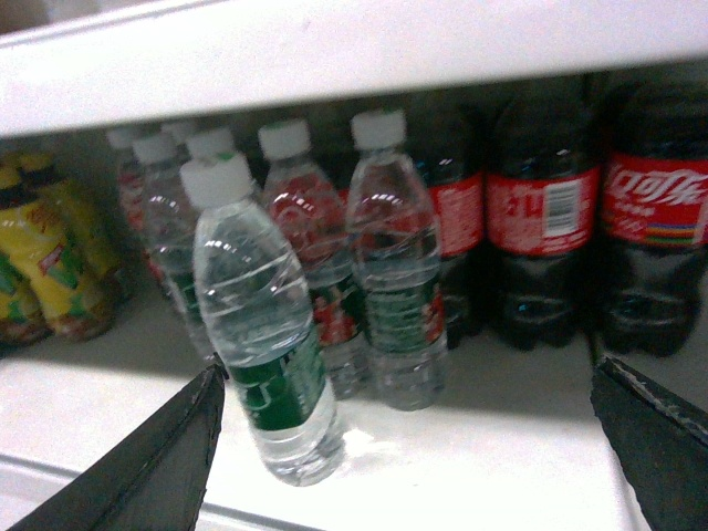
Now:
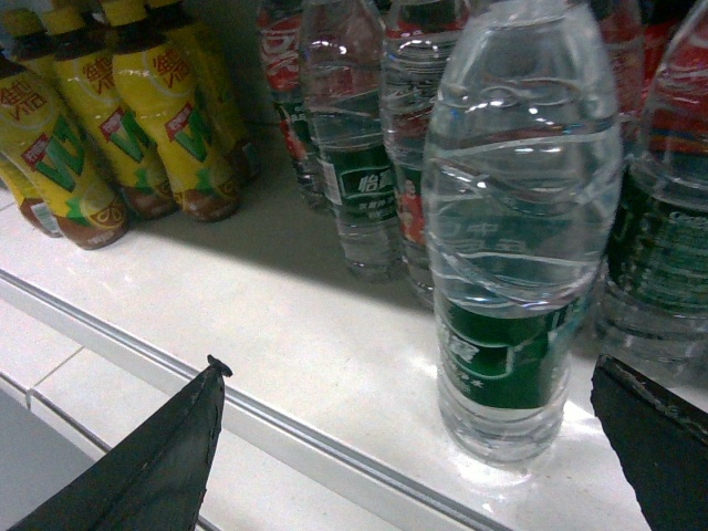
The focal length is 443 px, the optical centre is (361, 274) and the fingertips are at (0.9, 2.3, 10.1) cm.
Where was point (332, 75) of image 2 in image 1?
[164, 225]
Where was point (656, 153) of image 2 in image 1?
[357, 262]
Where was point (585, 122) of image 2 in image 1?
[270, 258]
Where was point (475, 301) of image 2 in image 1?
[242, 362]
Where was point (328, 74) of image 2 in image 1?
[161, 224]
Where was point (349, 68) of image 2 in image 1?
[174, 221]
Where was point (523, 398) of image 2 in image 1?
[288, 419]
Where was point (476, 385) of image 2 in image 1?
[257, 416]
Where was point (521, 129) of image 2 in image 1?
[239, 268]
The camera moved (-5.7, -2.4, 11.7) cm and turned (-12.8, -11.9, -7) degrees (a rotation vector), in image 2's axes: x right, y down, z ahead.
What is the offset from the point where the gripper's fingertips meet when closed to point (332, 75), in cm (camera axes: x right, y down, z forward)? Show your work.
Match in image 1: (164, 225)
Lens distortion: small
Without the rotation = (164, 225) rotated by (12.8, 11.9, 7) degrees = (272, 109)
Disparity in x = 272 - 332 = -60 px
Pixels from centre = 272 - 361 = -89 px
Depth = (focal length · move right - pixels from centre · move ahead) / disparity = (443 · (-5.7) - (-89) · 11.7) / (-60) = (-2525.1 - (-1041.3)) / (-60) = -1483.8 / (-60) = 24.7 cm
Right of the camera = (x - centre x) · depth / focal length = (332 - 361) · 24.7 / 443 = -1.6 cm
Down from the camera = (y - centre y) · depth / focal length = (75 - 274) · 24.7 / 443 = -11.1 cm
Offset = (right, down, depth) - fingertips = (-1.6, -11.1, 24.7) - (0.9, 2.3, 10.1) = (-2.5, -13.4, 14.6) cm
If I closed now, would that point be between the fingertips? no
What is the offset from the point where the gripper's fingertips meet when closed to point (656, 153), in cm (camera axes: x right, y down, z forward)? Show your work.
Match in image 1: (357, 262)
Lens distortion: small
Without the rotation = (357, 262) rotated by (12.8, 11.9, 7) degrees = (460, 165)
Disparity in x = 460 - 656 = -196 px
Pixels from centre = 460 - 361 = 99 px
Depth = (focal length · move right - pixels from centre · move ahead) / disparity = (443 · (-5.7) - 99 · 11.7) / (-196) = (-2525.1 - 1158.3) / (-196) = -3683.4 / (-196) = 18.8 cm
Right of the camera ≈ 12.7 cm
Down from the camera ≈ -5.2 cm
Offset = (right, down, depth) - fingertips = (12.7, -5.2, 18.8) - (0.9, 2.3, 10.1) = (11.8, -7.5, 8.7) cm
If I closed now, would that point be between the fingertips? no
